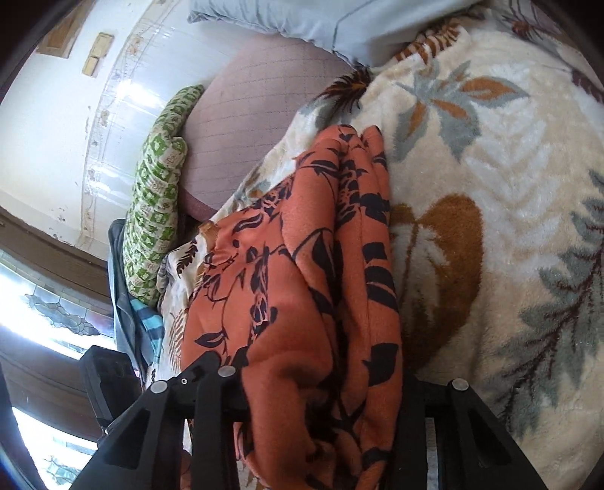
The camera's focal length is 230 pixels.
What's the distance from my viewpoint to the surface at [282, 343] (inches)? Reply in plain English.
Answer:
From the viewpoint of this photo, the surface at [282, 343] is 3.0 inches away.
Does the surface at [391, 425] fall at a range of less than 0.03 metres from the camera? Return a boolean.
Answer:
false
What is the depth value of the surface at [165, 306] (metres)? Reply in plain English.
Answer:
From the lens, the surface at [165, 306] is about 0.544 metres away.
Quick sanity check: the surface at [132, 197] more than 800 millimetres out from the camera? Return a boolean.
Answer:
false
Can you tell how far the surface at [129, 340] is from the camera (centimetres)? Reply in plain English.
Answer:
The camera is separated from the surface at [129, 340] by 55.3 centimetres.
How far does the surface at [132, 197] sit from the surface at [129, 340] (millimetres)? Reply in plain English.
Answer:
distance from the surface at [129, 340] to the surface at [132, 197] is roughly 445 millimetres
